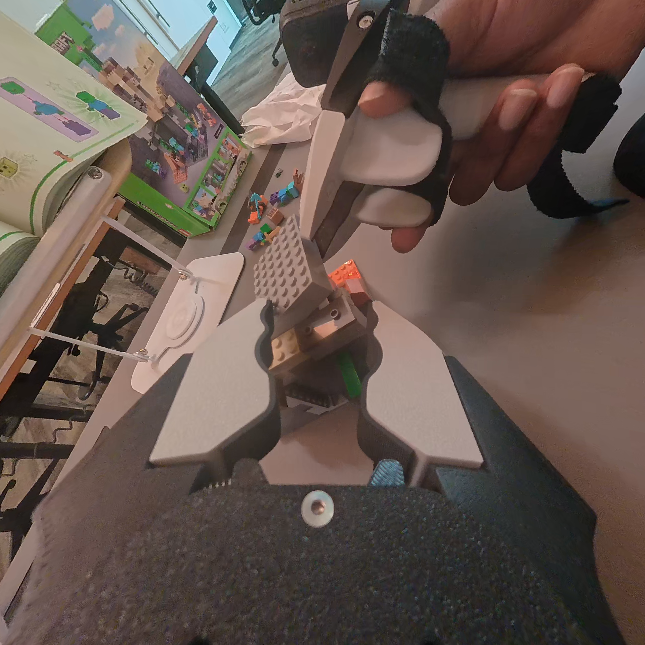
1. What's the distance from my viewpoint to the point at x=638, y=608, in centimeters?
11.1 cm.
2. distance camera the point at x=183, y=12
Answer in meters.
Somewhere near 4.060 m.
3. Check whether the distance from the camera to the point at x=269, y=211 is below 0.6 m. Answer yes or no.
Yes
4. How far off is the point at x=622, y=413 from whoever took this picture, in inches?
Its depth is about 5.3 in.
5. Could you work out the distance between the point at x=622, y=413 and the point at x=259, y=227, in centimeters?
I get 40.4 cm.
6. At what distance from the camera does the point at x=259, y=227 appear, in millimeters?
It's about 400 mm away.
